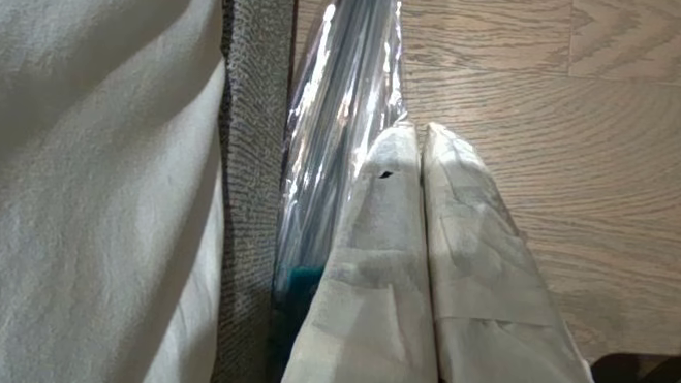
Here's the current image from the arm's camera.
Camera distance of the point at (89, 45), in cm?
Depth: 17.1 centimetres.
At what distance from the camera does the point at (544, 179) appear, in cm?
I'd say 63.3 centimetres.
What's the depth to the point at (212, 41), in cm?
The point at (212, 41) sits about 27.6 centimetres away.
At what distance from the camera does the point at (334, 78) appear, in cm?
Roughly 61.0 centimetres from the viewpoint.
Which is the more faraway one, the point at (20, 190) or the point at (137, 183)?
It's the point at (137, 183).
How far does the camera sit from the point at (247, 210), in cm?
About 36.7 centimetres.
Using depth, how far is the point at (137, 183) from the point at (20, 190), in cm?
roughly 6.2 centimetres
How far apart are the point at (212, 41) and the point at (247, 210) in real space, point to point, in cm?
About 11.6 centimetres, straight-line.
